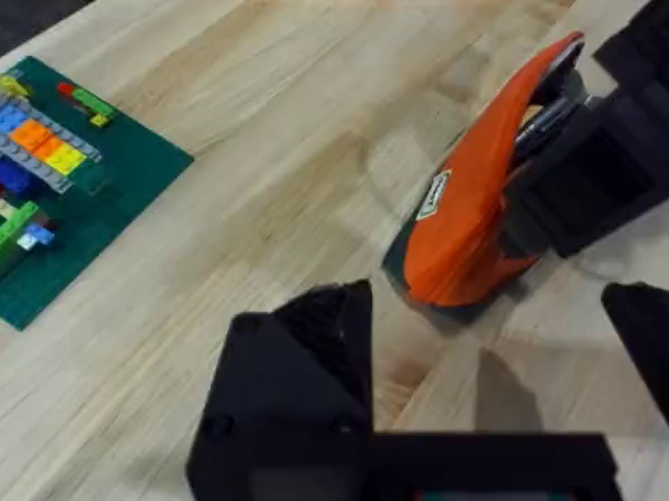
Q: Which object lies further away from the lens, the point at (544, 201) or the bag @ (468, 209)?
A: It would be the bag @ (468, 209).
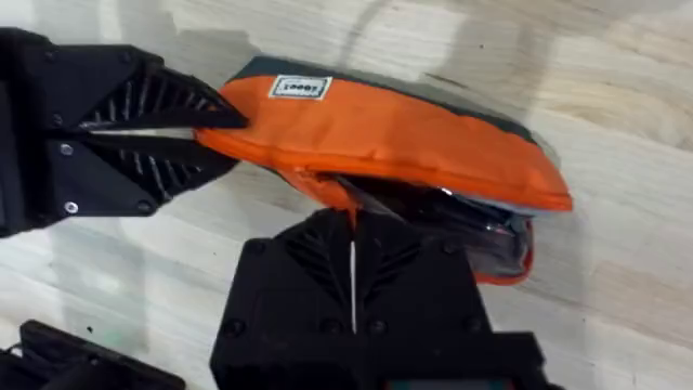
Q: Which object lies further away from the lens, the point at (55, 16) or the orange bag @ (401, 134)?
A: It would be the point at (55, 16).
